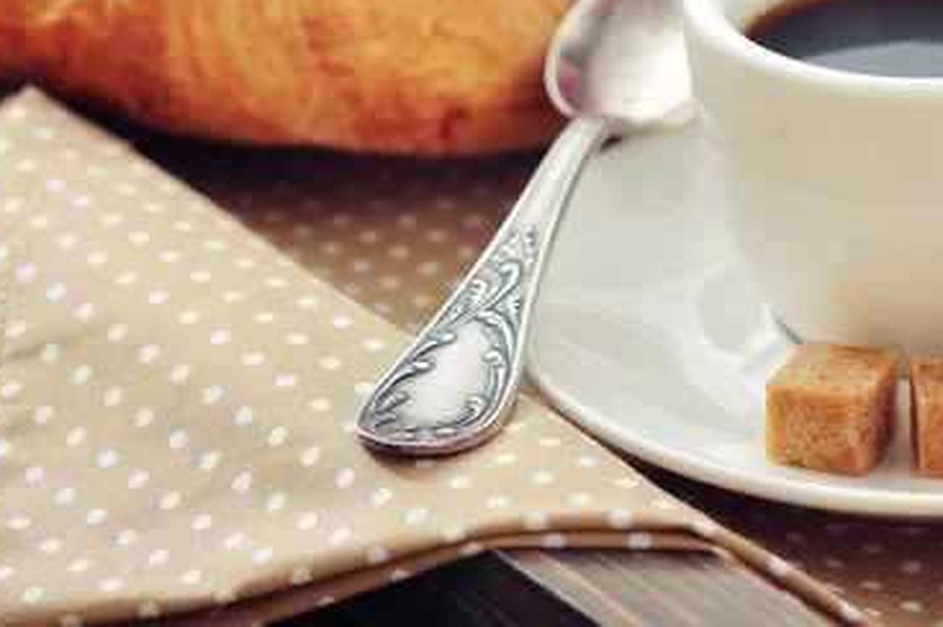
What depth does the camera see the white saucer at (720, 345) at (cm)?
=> 42.4 cm
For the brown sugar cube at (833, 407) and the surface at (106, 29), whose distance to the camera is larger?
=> The surface at (106, 29)
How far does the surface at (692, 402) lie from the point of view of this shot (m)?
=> 0.408 m
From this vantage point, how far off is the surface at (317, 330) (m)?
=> 0.404 m
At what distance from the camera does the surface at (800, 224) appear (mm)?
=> 405 mm
